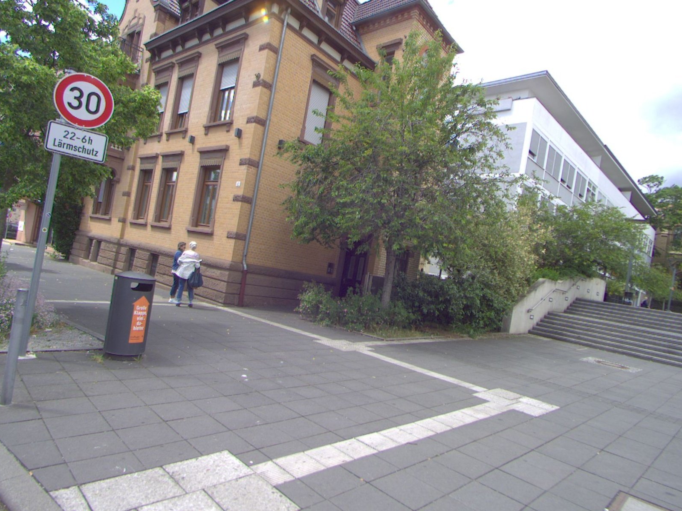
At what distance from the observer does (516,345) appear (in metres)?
11.8

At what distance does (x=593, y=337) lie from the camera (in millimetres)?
14482

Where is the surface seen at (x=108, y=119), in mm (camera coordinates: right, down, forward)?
(-2710, -1523, 4904)

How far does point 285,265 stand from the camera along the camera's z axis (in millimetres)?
13963

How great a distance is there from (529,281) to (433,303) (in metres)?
5.89

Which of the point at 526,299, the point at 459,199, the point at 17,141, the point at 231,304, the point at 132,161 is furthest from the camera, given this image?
the point at 132,161

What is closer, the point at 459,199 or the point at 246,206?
the point at 459,199

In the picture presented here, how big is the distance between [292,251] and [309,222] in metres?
3.83

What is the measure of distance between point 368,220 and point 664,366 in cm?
985

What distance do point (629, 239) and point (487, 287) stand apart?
25.8ft

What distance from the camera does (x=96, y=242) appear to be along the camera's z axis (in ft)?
62.4

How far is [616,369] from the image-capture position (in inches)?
394

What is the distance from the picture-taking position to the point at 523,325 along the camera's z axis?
48.8 feet

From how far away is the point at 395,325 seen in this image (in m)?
11.5

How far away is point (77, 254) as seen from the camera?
66.3 ft

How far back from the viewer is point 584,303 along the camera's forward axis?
18.2 metres

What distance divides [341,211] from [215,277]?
208 inches

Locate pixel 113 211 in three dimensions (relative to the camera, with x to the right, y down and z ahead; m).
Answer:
(-9.92, -1.82, 18.29)

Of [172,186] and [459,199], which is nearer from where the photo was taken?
[459,199]

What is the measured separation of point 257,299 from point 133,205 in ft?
26.4

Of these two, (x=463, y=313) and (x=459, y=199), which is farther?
(x=463, y=313)

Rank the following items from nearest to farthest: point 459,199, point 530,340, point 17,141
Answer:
point 17,141 → point 459,199 → point 530,340

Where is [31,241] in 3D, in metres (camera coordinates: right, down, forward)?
(-20.99, -0.90, 28.36)
